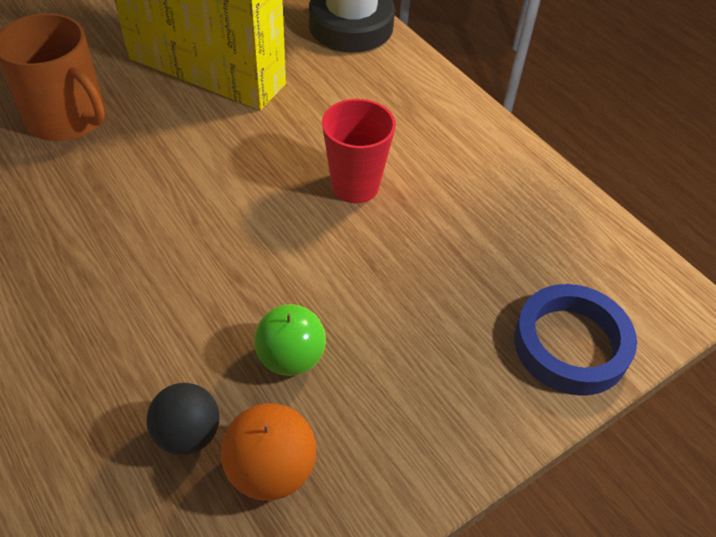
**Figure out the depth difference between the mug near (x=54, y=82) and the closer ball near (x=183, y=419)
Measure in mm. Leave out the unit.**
200

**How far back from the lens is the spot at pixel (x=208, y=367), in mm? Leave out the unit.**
662

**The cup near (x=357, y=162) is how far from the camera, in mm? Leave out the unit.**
733

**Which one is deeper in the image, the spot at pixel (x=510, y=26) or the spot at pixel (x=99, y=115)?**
spot at pixel (x=510, y=26)

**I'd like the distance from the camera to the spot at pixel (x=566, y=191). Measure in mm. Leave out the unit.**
815

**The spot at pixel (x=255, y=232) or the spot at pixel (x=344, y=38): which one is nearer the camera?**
spot at pixel (x=255, y=232)

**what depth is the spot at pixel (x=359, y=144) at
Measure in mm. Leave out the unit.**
794

